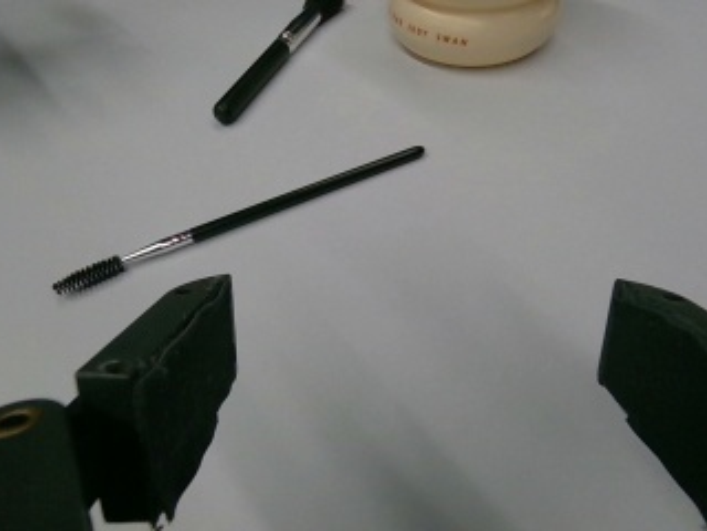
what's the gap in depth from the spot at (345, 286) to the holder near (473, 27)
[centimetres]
6.5 centimetres.
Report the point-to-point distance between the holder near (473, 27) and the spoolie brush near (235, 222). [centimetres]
16.4 centimetres.
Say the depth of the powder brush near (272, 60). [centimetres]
28.8 centimetres.
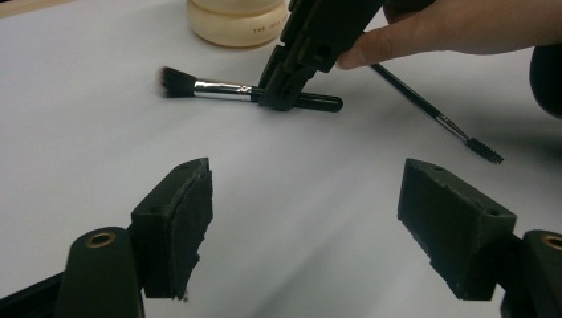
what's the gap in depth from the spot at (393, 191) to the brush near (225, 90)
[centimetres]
4.1 centimetres.
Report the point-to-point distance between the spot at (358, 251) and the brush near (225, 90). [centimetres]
15.7 centimetres.
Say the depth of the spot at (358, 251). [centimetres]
16.6 centimetres.
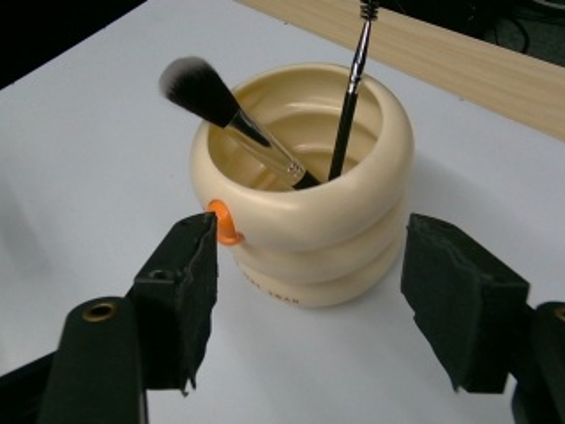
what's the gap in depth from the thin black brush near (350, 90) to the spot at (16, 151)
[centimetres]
18.8 centimetres.
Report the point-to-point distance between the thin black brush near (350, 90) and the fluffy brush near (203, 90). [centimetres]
6.8 centimetres.
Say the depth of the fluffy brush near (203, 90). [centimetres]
16.2 centimetres.
